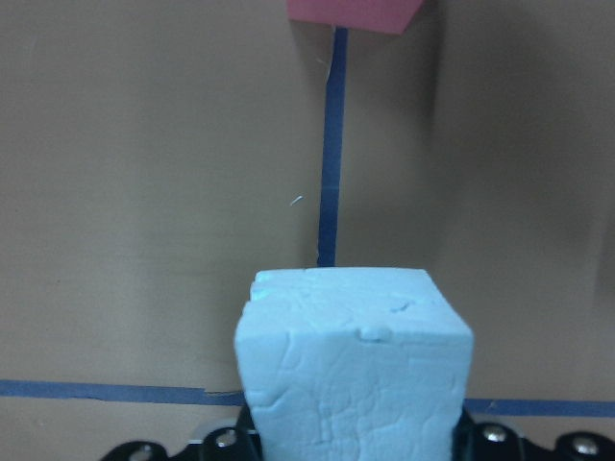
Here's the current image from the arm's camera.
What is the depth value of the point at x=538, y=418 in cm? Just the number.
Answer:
25.9
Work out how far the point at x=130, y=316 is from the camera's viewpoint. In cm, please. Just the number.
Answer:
24.8
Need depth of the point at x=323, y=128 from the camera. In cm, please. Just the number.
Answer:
23.6
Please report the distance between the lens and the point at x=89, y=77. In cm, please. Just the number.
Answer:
23.1
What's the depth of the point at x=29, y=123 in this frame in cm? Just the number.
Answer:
23.4
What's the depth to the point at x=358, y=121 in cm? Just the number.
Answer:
23.6
